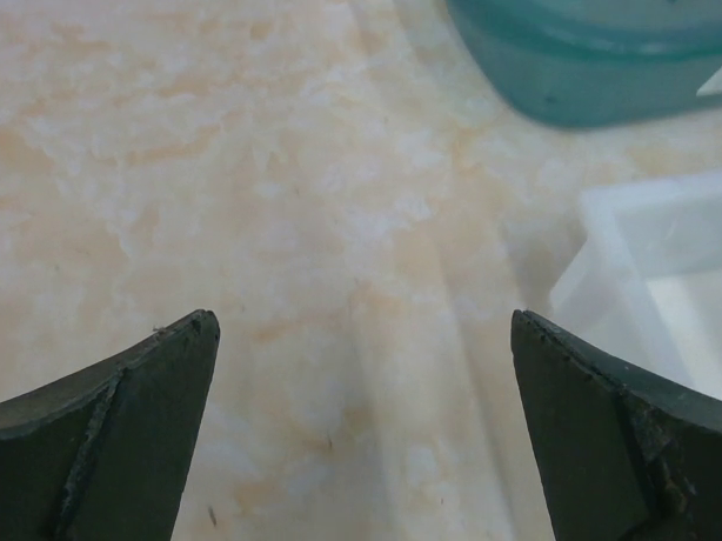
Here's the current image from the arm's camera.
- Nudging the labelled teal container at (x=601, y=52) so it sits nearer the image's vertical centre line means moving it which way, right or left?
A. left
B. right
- A
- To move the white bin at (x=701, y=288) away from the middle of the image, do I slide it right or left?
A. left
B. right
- B
